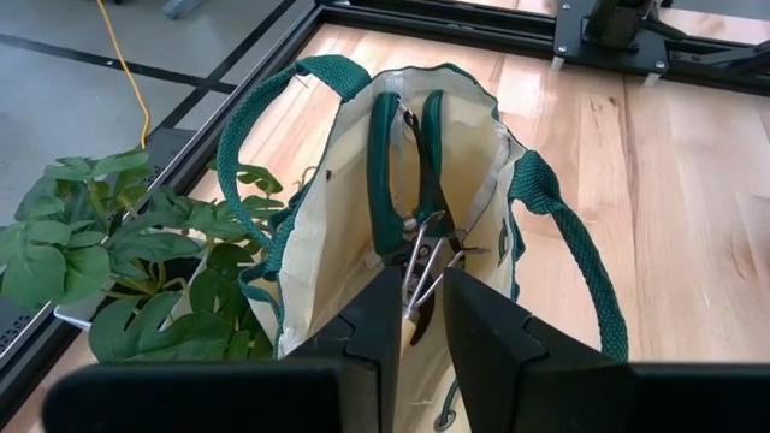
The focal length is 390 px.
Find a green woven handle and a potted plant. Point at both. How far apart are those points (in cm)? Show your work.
Green woven handle: pixel (533, 190), depth ≈ 16.6 cm
Potted plant: pixel (92, 264), depth ≈ 17.1 cm
Offset in the image plane ≈ 19.6 cm
Depth offset = 17.1 - 16.6 = 0.5 cm
Straight-line distance = √(offset in the image plane² + depth offset²) = √(19.6² + 0.5²) = 19.6 cm
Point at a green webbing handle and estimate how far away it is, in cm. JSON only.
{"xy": [343, 76], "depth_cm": 19.0}
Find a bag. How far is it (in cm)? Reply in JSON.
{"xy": [472, 155], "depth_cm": 22.2}
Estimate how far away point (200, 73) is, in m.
1.883
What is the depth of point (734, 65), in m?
0.433
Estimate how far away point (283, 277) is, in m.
0.149
